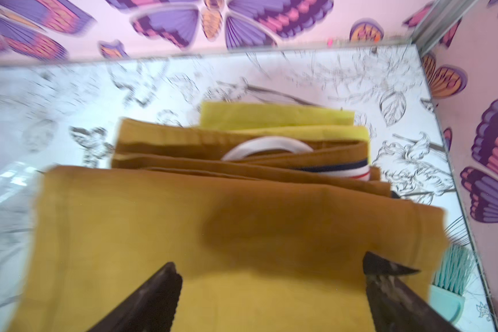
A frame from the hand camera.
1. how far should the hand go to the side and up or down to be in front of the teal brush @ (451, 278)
Shift 248 millimeters right and 165 millimeters down.
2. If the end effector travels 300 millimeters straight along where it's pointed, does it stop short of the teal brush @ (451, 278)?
no
